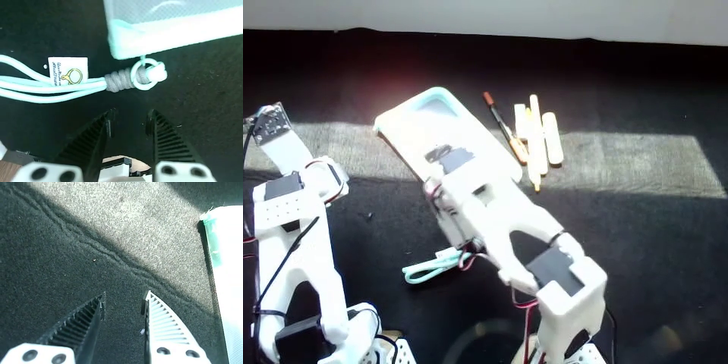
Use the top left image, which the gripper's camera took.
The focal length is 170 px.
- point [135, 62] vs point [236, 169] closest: point [135, 62]
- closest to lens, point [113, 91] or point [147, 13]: point [147, 13]
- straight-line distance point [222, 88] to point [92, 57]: 4.6 in
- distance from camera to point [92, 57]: 5.2 in
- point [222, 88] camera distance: 6.0 in
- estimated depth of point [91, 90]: 5.7 in
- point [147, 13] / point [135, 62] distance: 1.5 in
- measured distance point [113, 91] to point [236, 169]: 9.4 in
